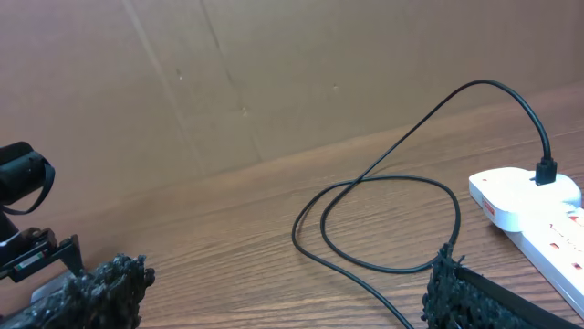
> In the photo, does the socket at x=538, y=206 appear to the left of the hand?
No.
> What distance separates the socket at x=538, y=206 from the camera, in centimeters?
Maybe 25.8 centimeters.
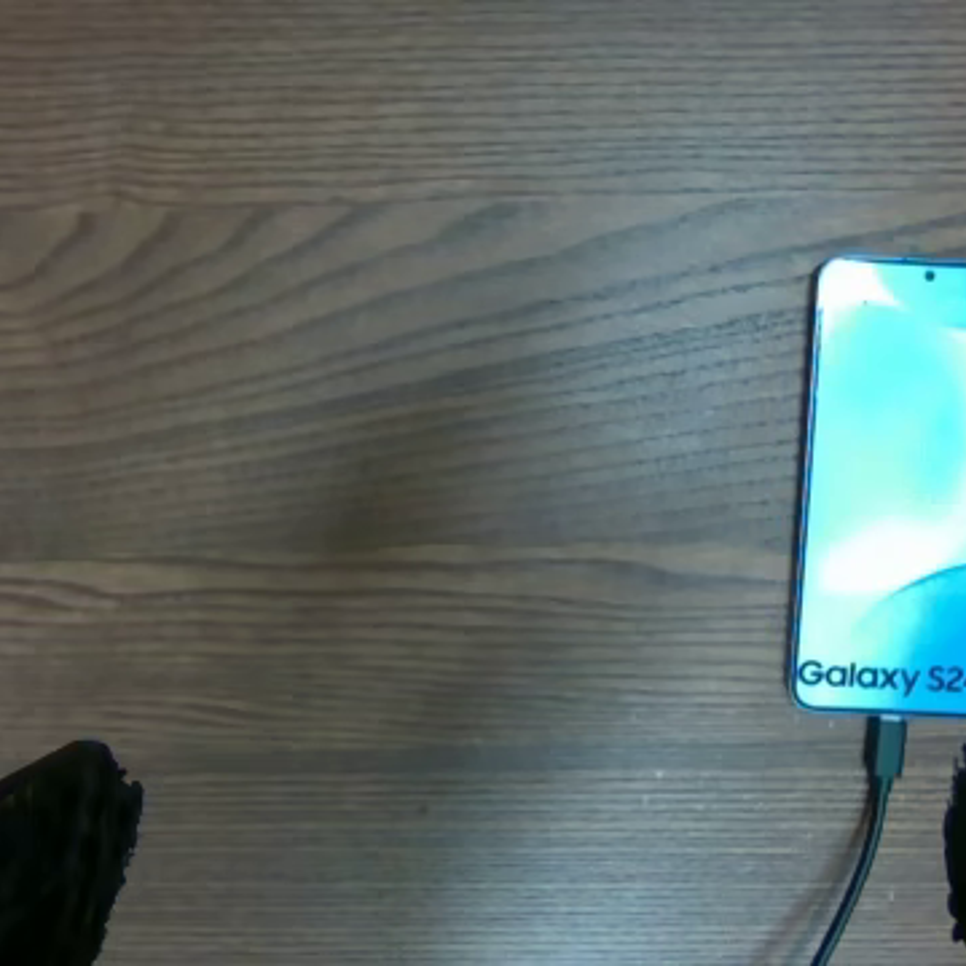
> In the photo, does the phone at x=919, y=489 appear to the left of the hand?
No.
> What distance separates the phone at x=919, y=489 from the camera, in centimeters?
Maybe 30.0 centimeters.
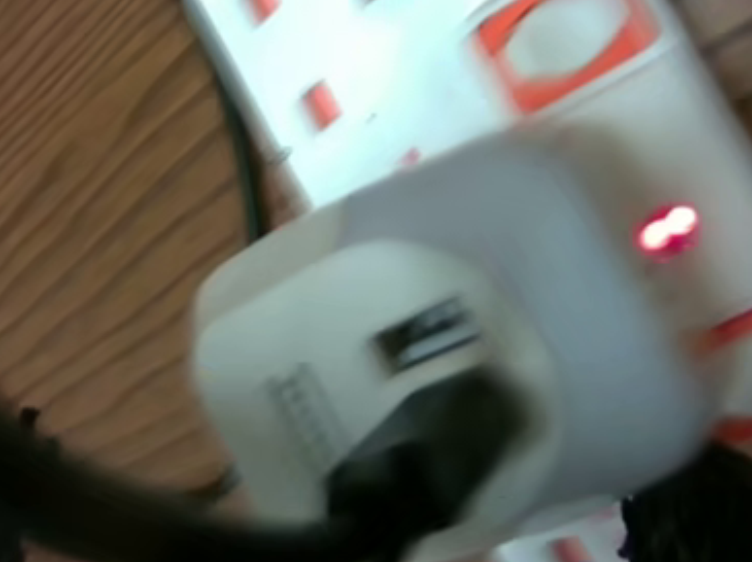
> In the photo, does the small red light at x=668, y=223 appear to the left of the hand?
No.
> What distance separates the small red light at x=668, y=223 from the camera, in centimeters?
Maybe 9.2 centimeters.
